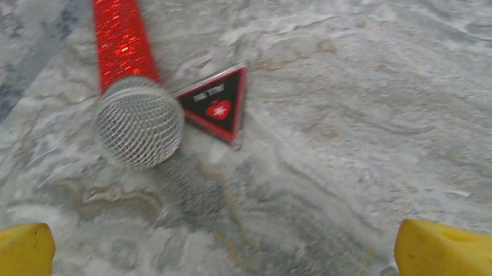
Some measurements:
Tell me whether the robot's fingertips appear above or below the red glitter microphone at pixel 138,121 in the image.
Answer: below
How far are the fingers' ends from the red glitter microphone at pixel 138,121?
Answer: 0.111 meters
